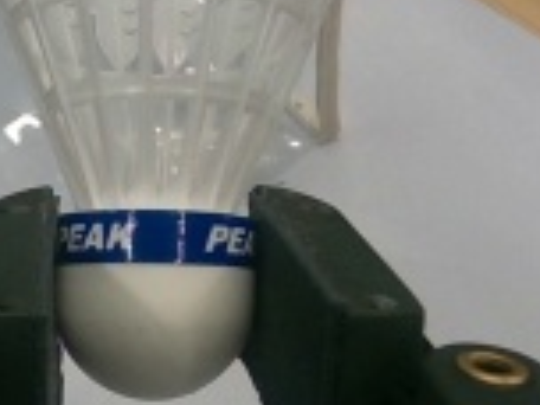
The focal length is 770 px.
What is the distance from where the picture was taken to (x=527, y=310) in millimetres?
338

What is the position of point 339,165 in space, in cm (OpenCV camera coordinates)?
(3.0, -1.7, 37.6)

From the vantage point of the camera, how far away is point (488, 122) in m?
0.40

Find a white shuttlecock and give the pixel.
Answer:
[161, 72]

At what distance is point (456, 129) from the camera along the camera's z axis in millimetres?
392

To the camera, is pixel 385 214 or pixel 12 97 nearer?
pixel 385 214

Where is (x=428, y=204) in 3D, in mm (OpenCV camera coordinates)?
(67, 2, 366)

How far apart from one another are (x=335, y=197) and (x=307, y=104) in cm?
5.4

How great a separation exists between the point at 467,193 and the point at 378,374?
0.989 feet

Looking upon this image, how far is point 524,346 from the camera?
328 mm

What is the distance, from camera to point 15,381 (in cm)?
7.2

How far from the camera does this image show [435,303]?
336 millimetres

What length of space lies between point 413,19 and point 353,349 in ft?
1.24

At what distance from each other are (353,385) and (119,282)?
0.099 feet

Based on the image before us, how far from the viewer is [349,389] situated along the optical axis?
0.08 meters

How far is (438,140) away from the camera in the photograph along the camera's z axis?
1.272ft
